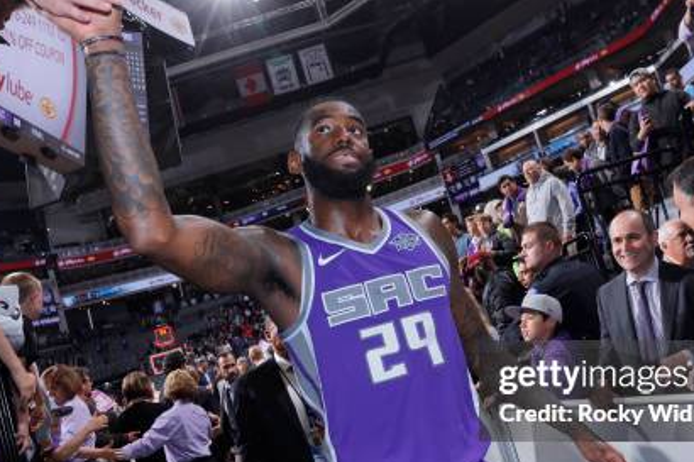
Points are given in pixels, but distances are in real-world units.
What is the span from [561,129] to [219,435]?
17.4 meters

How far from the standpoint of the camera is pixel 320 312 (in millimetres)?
2100

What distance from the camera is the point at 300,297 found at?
214cm

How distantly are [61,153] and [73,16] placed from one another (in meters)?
3.47

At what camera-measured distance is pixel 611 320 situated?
3962mm

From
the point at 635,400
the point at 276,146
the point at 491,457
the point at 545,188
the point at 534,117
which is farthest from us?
the point at 276,146

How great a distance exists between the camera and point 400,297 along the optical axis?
2186 mm

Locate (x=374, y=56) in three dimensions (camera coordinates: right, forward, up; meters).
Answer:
(1.27, 31.58, 7.68)

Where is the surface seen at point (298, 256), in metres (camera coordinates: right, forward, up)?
(-0.15, 2.21, -0.08)

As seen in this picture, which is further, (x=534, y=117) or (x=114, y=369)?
(x=114, y=369)

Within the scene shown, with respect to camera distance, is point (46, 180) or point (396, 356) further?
point (46, 180)

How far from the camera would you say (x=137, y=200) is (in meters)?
1.67

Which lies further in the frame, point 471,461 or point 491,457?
point 491,457

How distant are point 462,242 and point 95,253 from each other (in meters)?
28.2

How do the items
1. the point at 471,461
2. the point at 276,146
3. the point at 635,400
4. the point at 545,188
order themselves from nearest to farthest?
the point at 471,461 < the point at 635,400 < the point at 545,188 < the point at 276,146

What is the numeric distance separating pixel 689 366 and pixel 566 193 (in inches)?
171

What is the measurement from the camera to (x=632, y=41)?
72.1ft

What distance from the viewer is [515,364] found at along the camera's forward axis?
2.53m

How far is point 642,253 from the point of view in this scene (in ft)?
12.7

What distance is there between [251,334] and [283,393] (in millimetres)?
26377

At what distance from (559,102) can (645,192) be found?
2072cm

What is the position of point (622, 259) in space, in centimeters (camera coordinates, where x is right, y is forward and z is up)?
(156, 389, -16)

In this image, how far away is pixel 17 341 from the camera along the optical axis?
8.40ft
